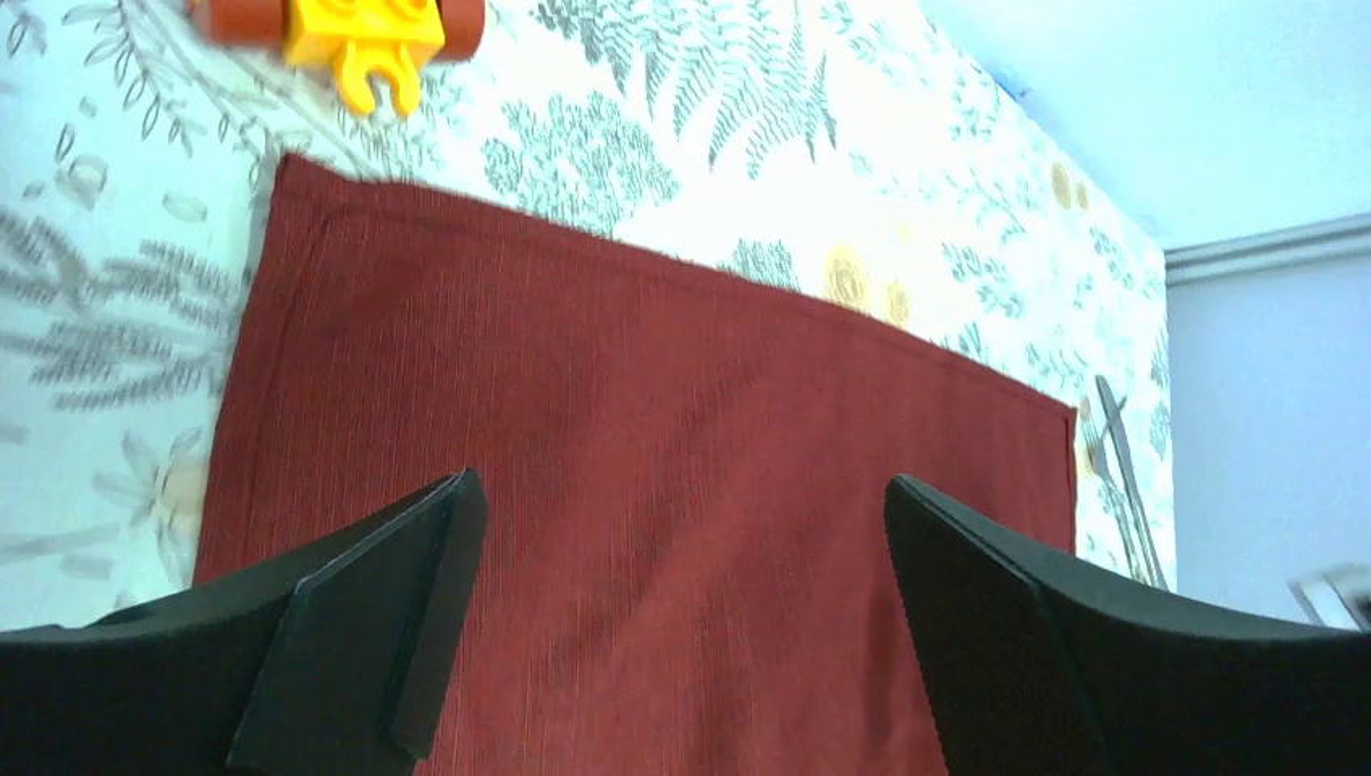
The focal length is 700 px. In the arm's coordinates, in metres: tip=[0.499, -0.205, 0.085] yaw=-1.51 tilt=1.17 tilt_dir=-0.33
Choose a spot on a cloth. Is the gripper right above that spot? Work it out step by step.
Cloth: pixel (687, 416)
Where the gripper would land: (523, 485)
Offset right in the image ≈ 0.062 m
Offset up in the image ≈ 0.024 m
Image right, in the arm's axes = (cos(yaw), sin(yaw)) = (cos(-1.51), sin(-1.51)) = (0.061, -0.998)
Image up, in the arm's axes = (-sin(yaw), cos(yaw)) = (0.998, 0.061)
Move = offset right * image right + offset up * image up = 0.062 * (0.061, -0.998) + 0.024 * (0.998, 0.061) = (0.028, -0.060) m
New position = tip + move = (0.499, -0.205) + (0.028, -0.060) = (0.527, -0.265) m
Length of the move = sqrt(0.028^2 + (-0.060)^2) = 0.066 m
Lined up (within 0.02 m)? 0.066 >= 0.02, so no
